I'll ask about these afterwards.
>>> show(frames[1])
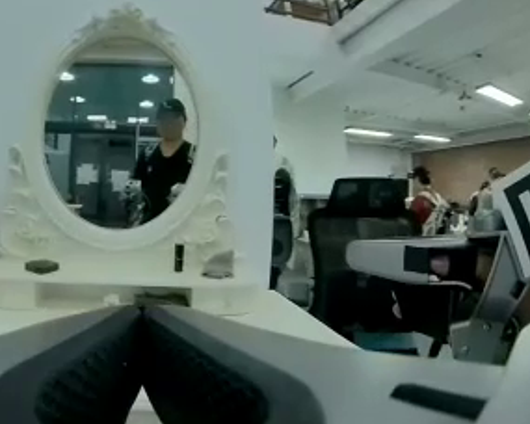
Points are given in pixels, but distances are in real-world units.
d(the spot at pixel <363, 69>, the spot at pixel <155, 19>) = 11 ft
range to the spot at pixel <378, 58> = 10 ft
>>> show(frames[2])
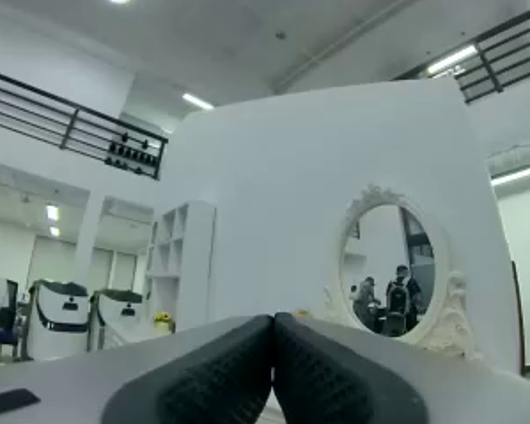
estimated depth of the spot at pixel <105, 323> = 9 ft
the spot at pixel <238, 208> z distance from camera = 7 ft
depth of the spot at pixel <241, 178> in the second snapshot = 7 ft
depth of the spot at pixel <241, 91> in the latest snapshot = 21 ft
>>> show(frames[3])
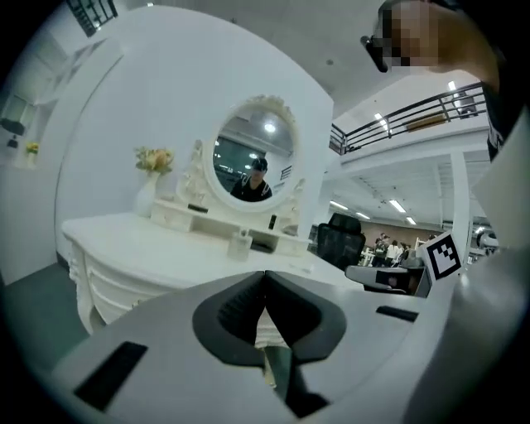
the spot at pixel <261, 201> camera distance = 2 ft
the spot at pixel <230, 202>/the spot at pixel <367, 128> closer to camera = the spot at pixel <230, 202>
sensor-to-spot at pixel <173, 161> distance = 2 ft
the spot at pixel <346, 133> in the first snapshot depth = 17 ft
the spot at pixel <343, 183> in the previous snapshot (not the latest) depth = 5 ft
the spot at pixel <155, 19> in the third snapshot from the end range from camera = 2 ft
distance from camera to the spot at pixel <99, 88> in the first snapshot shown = 2 ft
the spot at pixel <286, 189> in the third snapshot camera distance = 2 ft
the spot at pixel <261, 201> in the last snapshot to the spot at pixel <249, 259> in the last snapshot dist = 1 ft
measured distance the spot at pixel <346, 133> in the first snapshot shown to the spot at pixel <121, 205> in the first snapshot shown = 17 ft
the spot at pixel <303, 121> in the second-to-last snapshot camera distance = 6 ft
